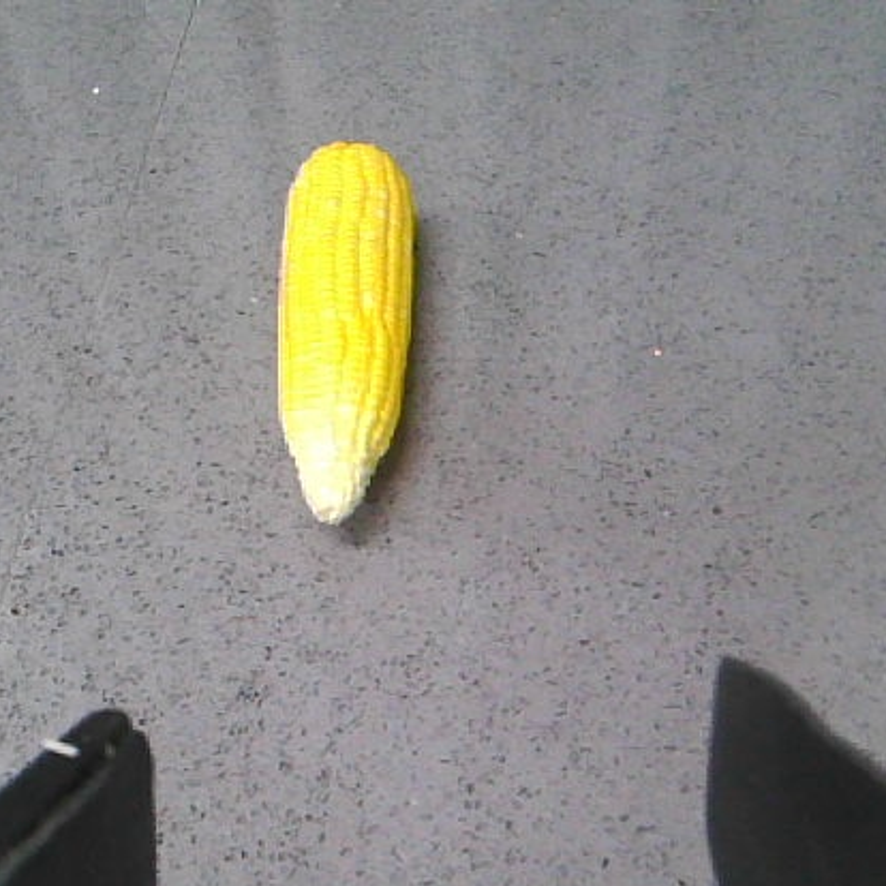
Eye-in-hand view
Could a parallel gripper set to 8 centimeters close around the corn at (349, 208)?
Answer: Yes.
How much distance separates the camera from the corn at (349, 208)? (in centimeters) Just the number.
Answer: 40
